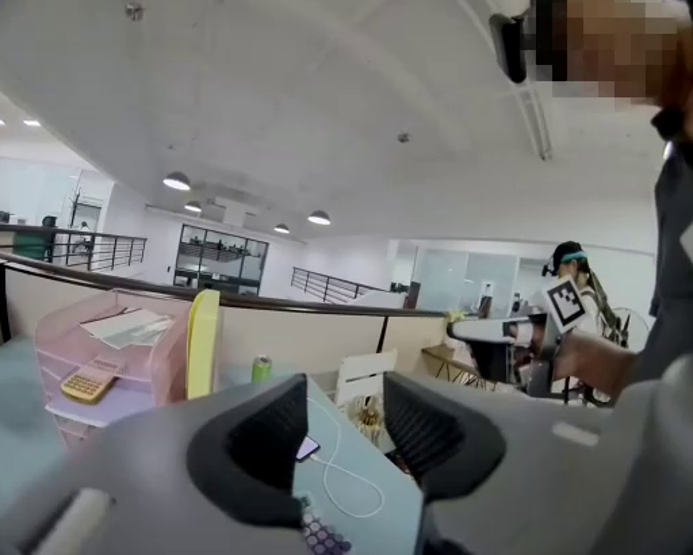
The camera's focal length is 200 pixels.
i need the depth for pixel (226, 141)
335.7 centimeters
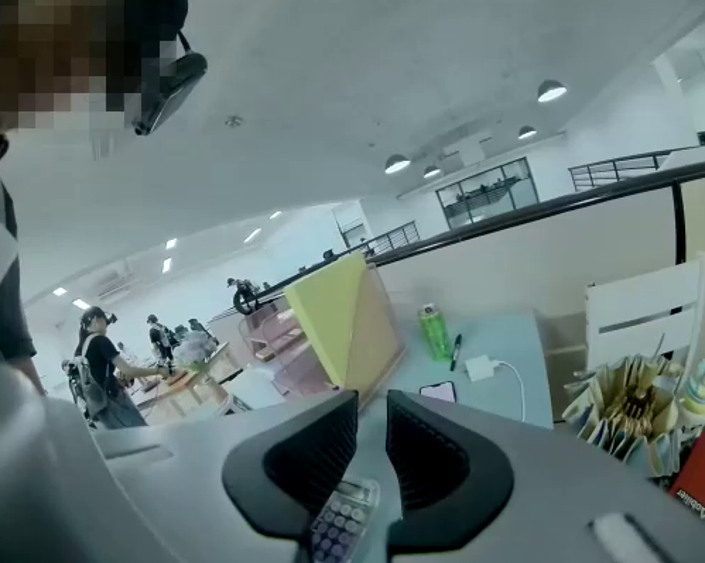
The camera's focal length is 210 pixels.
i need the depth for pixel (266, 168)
323.6 centimeters
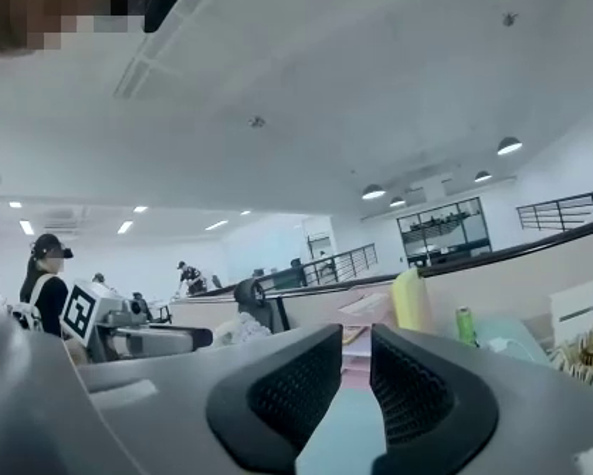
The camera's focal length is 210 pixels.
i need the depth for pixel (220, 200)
342.4 centimeters
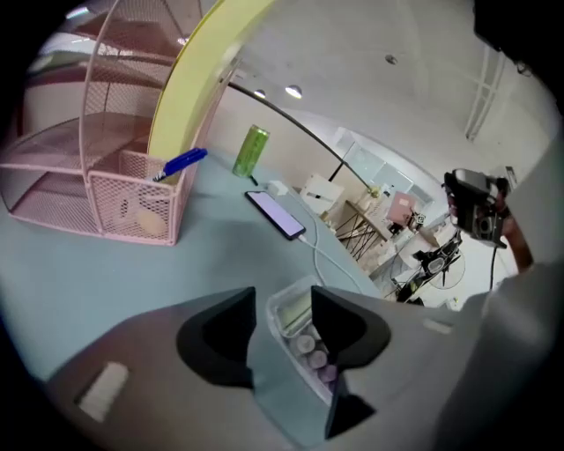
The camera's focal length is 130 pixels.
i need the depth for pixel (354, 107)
274.2 centimeters
